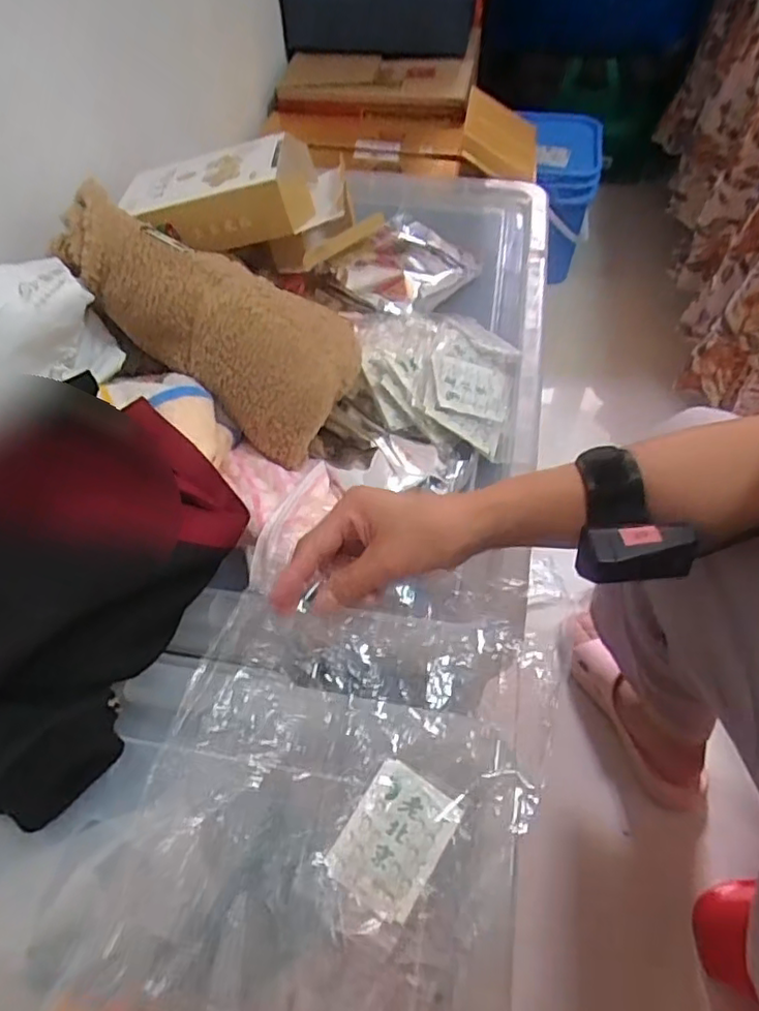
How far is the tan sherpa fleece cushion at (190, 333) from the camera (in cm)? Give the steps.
Endpoints: (67, 212), (347, 395)
Real size ≈ 27.8 cm
Size in the image = √((347 - 67)² + (395 - 212)²) = 334 px
Focal length ≈ 650 px
Distance = focal length · real size / size in the image = 650 · 27.8 / 334 = 54.1 cm
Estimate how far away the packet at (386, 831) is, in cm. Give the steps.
Endpoints: (430, 782), (356, 904)
Real size ≈ 9.0 cm
Size in the image = √((430 - 356)² + (904 - 782)²) = 143 px
Distance = focal length · real size / size in the image = 650 · 9.0 / 143 = 40.9 cm
